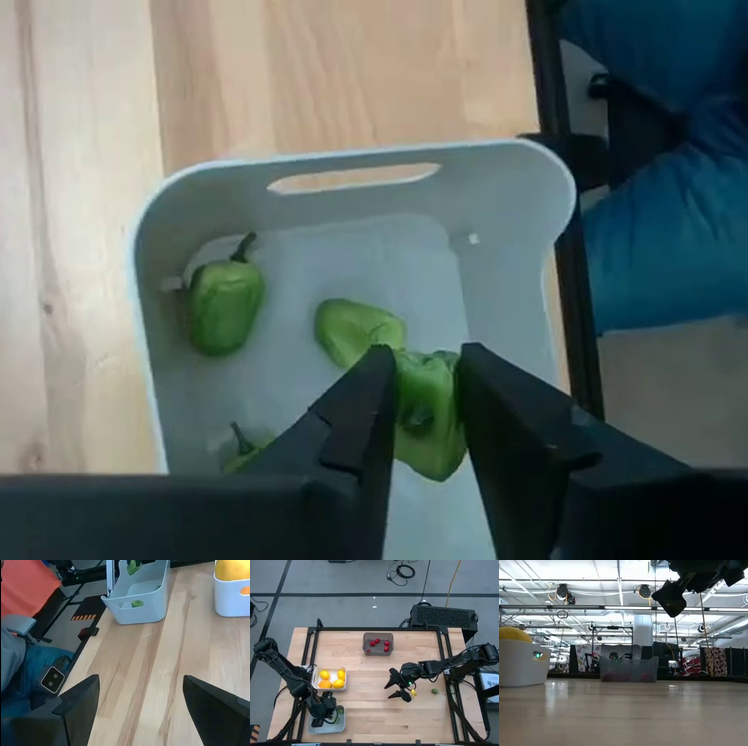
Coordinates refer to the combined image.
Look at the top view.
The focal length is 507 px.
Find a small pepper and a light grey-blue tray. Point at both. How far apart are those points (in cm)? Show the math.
Small pepper: at (223, 304), depth: about 18.5 cm
Light grey-blue tray: at (505, 210), depth: about 19.0 cm
Gap across the image: about 11.0 cm
Depth gap = 19.0 - 18.5 = 0.5 cm
Total distance = sqrt(gap across the image^2 + depth gap^2) = sqrt(11.0^2 + 0.5^2) = 11.0 cm
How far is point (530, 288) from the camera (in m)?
0.190
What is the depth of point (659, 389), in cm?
133.6
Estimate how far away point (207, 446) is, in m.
0.197
